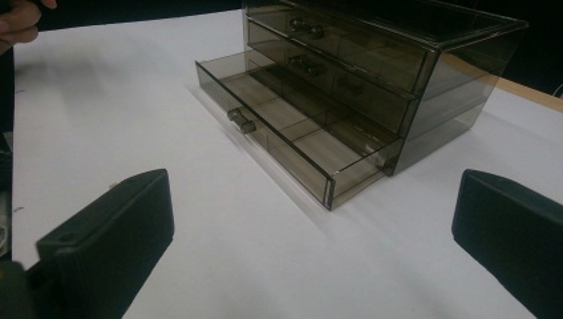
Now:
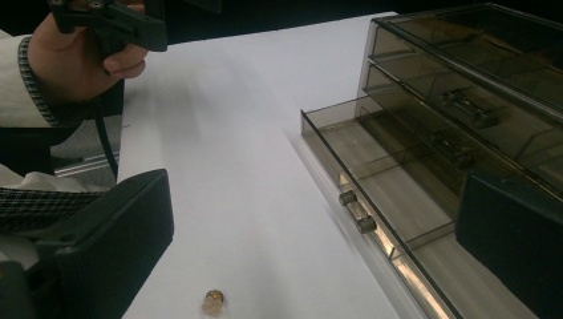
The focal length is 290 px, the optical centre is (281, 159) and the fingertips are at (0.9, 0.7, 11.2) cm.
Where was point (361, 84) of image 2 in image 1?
[245, 40]
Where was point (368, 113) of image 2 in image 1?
[259, 67]
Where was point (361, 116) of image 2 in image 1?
[252, 69]
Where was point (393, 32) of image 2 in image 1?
out of view
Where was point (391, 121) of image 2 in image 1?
[276, 69]
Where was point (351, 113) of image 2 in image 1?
[242, 66]
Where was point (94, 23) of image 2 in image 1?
out of view
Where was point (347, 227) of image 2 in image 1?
[235, 137]
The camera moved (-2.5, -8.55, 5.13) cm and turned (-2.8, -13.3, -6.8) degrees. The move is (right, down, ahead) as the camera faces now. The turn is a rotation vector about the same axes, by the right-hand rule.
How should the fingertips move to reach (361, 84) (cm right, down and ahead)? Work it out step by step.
Same point in image 1: (245, 40)
Lens distortion: small
Without the rotation = (245, 40) rotated by (2.8, 13.3, 6.8) degrees = (328, 23)
Parallax in y = 23 - 84 = -61 px
Pixels from centre = 23 - 159 = -136 px
Depth = (focal length × move down - pixels from centre × move ahead) / parallax = (290 × (-8.55) - (-136) × 5.13) / (-61) = (-2479.5 - (-697.68)) / (-61) = -1781.82 / (-61) = 29.2 cm
Right of the camera ≈ 8.2 cm
Down from the camera ≈ -7.6 cm
From the fingertips = (right, down, depth) - fingertips = (8.2, -7.6, 29.2) - (0.9, 0.7, 11.2) = (7.3, -8.3, 18.0) cm
Between the fingers? no
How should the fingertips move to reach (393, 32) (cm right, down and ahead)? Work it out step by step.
Same point in image 1: out of view, so can't triangulate
Estimated depth ≈ 22.6 cm
Right of the camera ≈ 8.9 cm
Down from the camera ≈ -10.0 cm
From the fingertips = (right, down, depth) - fingertips = (8.9, -10.0, 22.6) - (0.9, 0.7, 11.2) = (8.0, -10.7, 11.4) cm
Between the fingers? no
